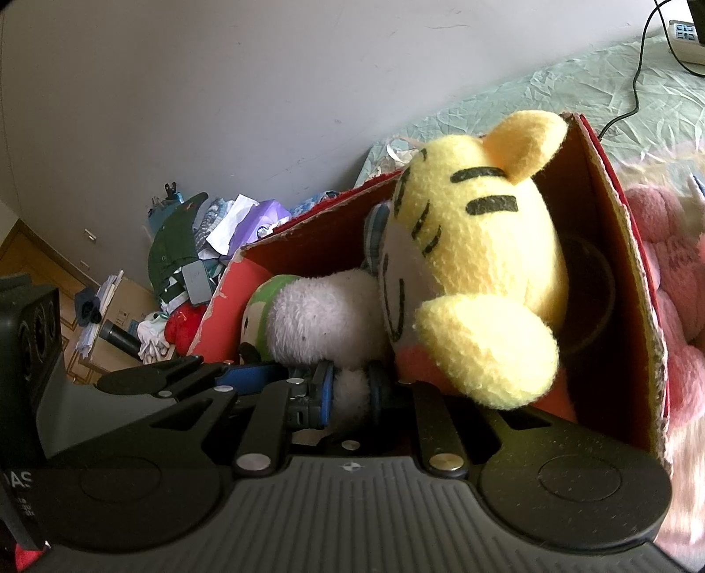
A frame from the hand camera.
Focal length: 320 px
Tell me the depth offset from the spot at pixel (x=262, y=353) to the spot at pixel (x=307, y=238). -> By about 3.8 cm.
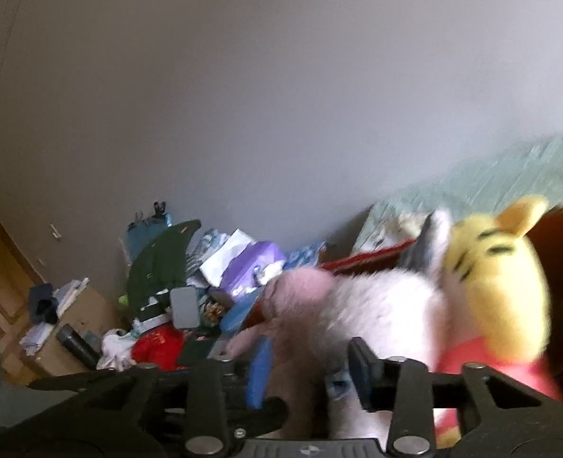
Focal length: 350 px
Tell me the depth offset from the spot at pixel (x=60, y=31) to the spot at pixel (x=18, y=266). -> By about 122.1 cm.
